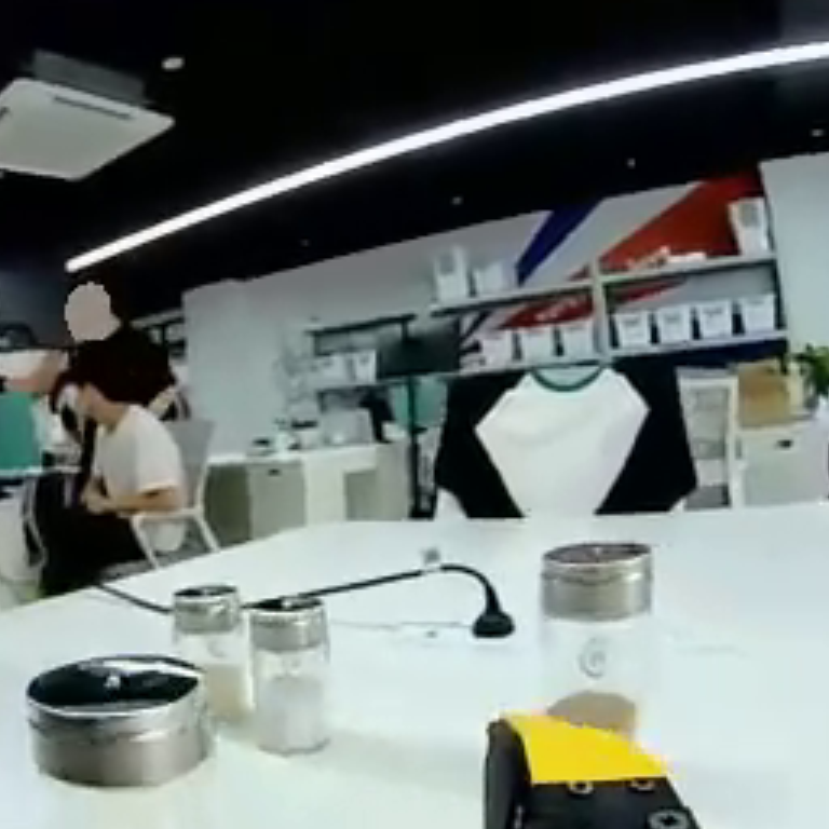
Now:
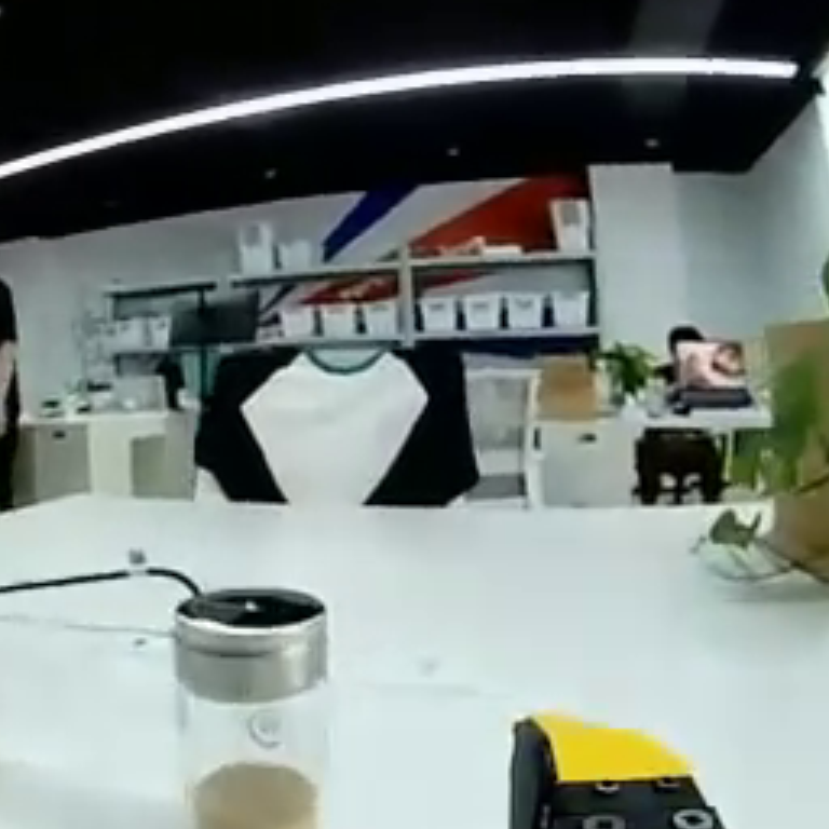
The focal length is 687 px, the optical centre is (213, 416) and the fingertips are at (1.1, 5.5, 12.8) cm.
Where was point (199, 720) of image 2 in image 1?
[560, 644]
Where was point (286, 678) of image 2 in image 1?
[624, 601]
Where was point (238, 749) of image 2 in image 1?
[573, 680]
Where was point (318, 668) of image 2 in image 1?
[646, 596]
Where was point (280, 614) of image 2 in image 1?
[619, 553]
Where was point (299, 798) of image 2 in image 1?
[626, 708]
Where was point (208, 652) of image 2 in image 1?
[574, 582]
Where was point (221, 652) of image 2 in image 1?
[581, 581]
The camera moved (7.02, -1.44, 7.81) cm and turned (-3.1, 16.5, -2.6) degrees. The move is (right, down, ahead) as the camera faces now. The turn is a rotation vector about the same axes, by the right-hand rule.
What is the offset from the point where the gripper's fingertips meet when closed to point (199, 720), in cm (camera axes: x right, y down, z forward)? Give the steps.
Match in image 1: (560, 644)
Lens distortion: too large to triangulate
Depth by eye ≈ 21.7 cm
Right of the camera ≈ -0.5 cm
Down from the camera ≈ 10.3 cm
From the fingertips = (right, down, depth) − fingertips = (-0.5, 10.3, 21.7) − (1.1, 5.5, 12.8) = (-1.6, 4.8, 8.9) cm
Would closing now pinch that exact spot? no
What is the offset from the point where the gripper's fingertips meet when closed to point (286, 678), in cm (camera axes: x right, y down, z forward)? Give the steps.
Match in image 1: (624, 601)
Lens distortion: too large to triangulate
Depth by eye ≈ 20.9 cm
Right of the camera ≈ 2.4 cm
Down from the camera ≈ 8.4 cm
From the fingertips = (right, down, depth) − fingertips = (2.4, 8.4, 20.9) − (1.1, 5.5, 12.8) = (1.3, 2.9, 8.1) cm
Would closing now pinch that exact spot? no
